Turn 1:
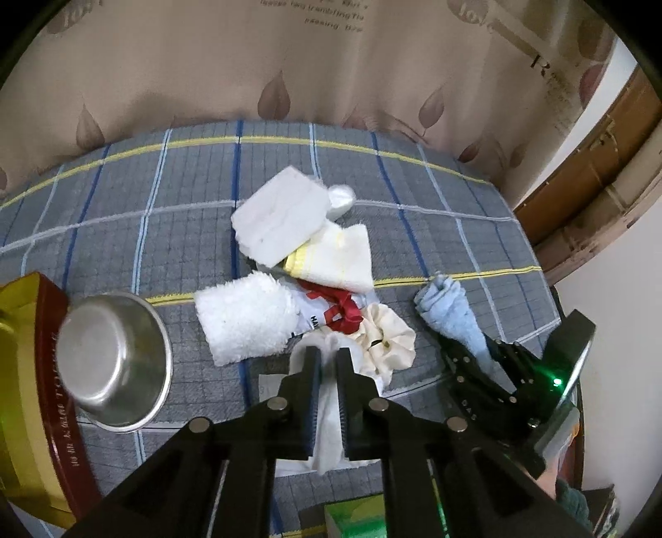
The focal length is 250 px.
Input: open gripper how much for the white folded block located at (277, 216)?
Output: approx. 0.076 m
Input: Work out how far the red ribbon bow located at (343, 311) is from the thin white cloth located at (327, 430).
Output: approx. 0.096 m
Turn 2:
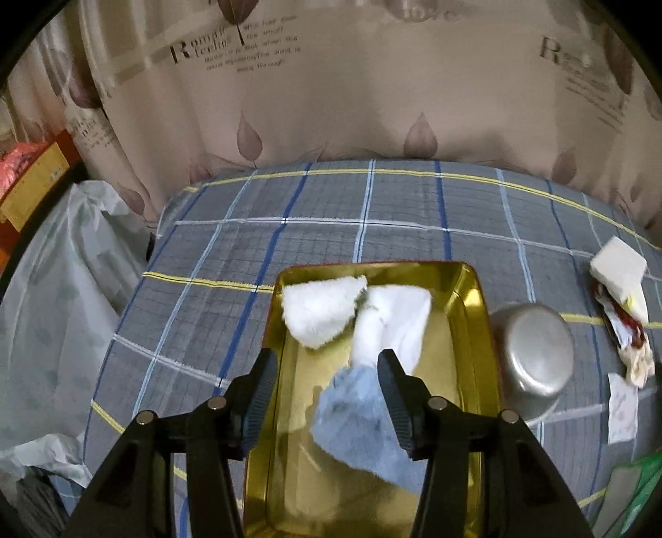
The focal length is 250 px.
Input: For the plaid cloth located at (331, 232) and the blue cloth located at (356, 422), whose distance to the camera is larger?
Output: the plaid cloth
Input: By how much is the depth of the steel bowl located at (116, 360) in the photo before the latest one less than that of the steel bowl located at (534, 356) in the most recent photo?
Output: 0.021 m
